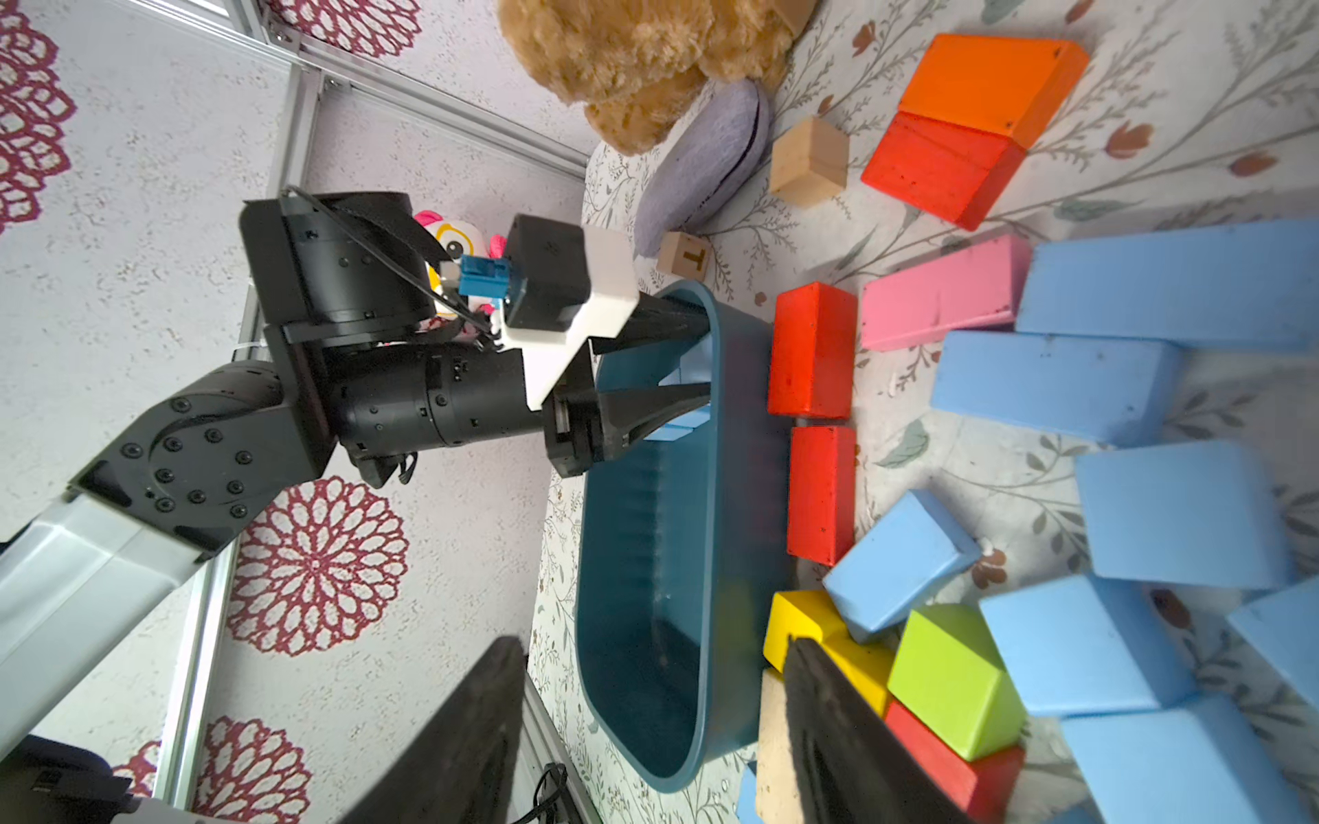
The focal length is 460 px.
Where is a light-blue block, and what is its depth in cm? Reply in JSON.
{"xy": [1087, 387], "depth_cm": 14.2}
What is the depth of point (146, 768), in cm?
51.8
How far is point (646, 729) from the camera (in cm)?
25.7
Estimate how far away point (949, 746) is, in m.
0.148
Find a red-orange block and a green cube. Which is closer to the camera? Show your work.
Red-orange block: at (813, 353), depth ≈ 22.0 cm
Green cube: at (950, 682), depth ≈ 15.0 cm
Depths: 15.0 < 22.0
Closer: green cube
